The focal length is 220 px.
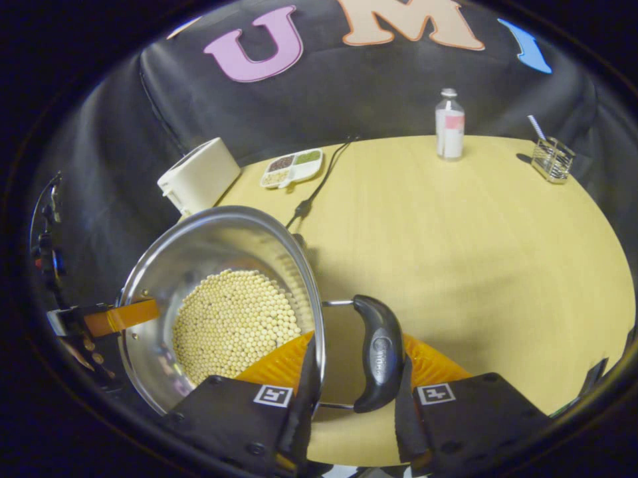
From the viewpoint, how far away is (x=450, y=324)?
195mm

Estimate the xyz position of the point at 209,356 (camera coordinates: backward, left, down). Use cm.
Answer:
(-18.4, 13.1, 14.7)

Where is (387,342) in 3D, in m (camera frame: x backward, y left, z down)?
(-0.098, -0.035, 0.063)

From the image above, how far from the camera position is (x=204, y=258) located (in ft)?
0.791

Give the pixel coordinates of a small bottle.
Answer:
(449, 126)

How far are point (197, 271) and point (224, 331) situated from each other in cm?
9.6

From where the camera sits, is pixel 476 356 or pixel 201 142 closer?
pixel 476 356

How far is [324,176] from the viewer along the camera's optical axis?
1.536ft

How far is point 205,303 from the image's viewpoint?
8.97 inches

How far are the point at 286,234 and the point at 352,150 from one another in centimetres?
47.3

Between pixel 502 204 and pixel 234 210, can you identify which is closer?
pixel 234 210

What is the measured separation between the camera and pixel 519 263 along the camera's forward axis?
7.89 inches

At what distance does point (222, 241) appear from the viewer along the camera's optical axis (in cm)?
22.5

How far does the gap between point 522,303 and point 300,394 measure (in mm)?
283

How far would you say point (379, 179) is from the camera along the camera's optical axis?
0.412 m

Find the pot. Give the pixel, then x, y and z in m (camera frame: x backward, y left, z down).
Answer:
(210, 245), at (-0.232, 0.130, 0.008)

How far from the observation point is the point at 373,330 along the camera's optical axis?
107 mm

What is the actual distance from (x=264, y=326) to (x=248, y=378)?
0.389ft

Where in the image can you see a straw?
[537, 127]

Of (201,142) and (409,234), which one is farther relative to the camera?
(201,142)

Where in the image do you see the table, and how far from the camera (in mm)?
(489,252), 232 mm
